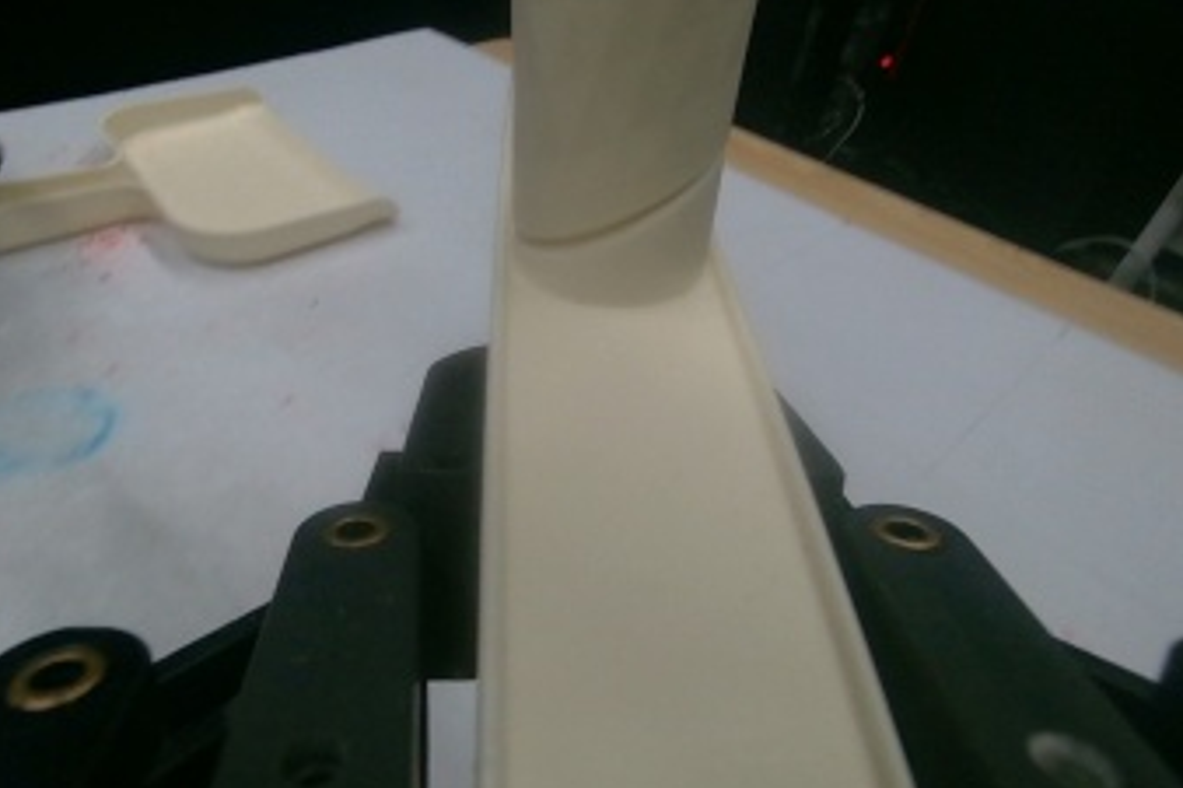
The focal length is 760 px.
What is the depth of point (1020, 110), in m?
1.484
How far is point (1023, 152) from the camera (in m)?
1.493
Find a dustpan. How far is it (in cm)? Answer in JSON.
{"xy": [211, 169], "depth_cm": 41.9}
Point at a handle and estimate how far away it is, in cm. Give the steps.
Pixel: (1, 218)
Edges: (40, 179), (51, 241)
Span in pixels = sqrt((51 - 40)^2 + (241 - 179)^2) = 63 px
Real span: about 2.9 cm
Distance from the camera = focal length * real span / span in pixels = 760 * 2.9 / 63 = 35.0 cm
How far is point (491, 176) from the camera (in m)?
0.433
